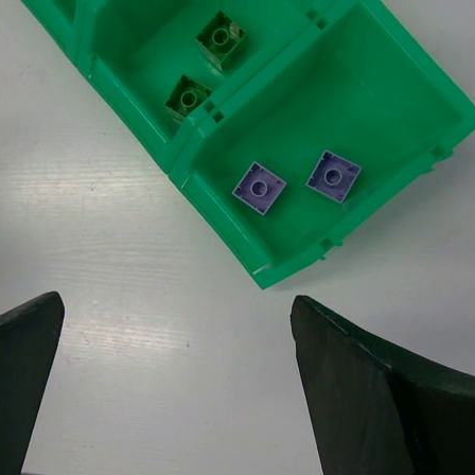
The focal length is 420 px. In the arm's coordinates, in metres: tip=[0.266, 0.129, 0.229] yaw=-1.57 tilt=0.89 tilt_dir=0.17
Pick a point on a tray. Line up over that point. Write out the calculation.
Tray: at (261, 274)
Spot straight below the gripper: (236, 273)
Error right in the picture ≈ 0.023 m
Error up in the picture ≈ 0.001 m
Picture right, in the arm's axes = (cos(yaw), sin(yaw)) = (cos(-1.57), sin(-1.57)) = (0.001, -1.000)
Picture up, in the arm's axes = (-sin(yaw), cos(yaw)) = (1.000, 0.001)
Move = error right · picture right + error up · picture up = 0.023 · (0.001, -1.000) + 0.001 · (1.000, 0.001) = (0.001, -0.023) m
Goal = tip + move = (0.266, 0.129) + (0.001, -0.023) = (0.267, 0.106) m
Length of the move = √(0.001² + (-0.023)²) = 0.023 m
Lined up before moving (within 0.02 m)? 0.023 ≥ 0.02, so no
